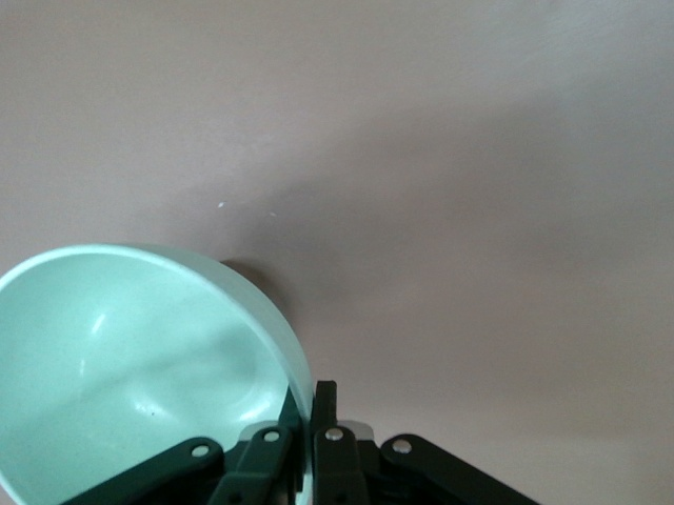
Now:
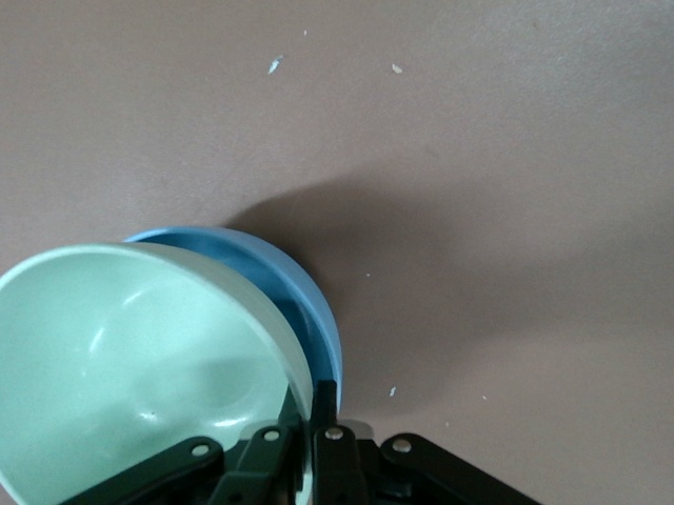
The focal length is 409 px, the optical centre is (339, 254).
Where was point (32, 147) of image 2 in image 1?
[108, 223]
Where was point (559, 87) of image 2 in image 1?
[331, 230]
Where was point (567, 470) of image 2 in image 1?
[356, 390]
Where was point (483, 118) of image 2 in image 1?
[303, 237]
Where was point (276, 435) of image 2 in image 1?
on the gripper
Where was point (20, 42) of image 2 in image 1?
[103, 177]
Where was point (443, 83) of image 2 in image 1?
[286, 221]
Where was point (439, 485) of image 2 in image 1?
on the gripper
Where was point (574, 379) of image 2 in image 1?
[353, 349]
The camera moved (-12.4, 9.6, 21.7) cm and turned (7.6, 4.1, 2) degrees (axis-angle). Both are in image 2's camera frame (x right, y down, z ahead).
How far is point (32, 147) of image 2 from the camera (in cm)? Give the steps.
In image 1: (108, 223)
Lens distortion: small
Corrected for the turn = (108, 223) rotated by (-7.6, -4.1, -2) degrees = (68, 286)
Shift in y = 286 - 147 = 139 px
Pixels from centre = 286 - 254 = 32 px
Depth = (focal length · move down - pixels from centre · move ahead) / shift = (409 · 9.6 - 32 · 21.7) / 139 = (3926.4 - 694.4) / 139 = 3232 / 139 = 23.3 cm
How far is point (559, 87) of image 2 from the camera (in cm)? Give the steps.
In image 1: (331, 230)
Lens distortion: small
Corrected for the turn = (331, 230) rotated by (-7.6, -4.1, -2) degrees = (302, 285)
Shift in x = 302 - 559 = -257 px
Pixels from centre = 302 - 339 = -37 px
Depth = (focal length · move right - pixels from centre · move ahead) / shift = (409 · (-12.4) - (-37) · 21.7) / (-257) = (-5071.6 - (-802.9)) / (-257) = -4268.7 / (-257) = 16.6 cm
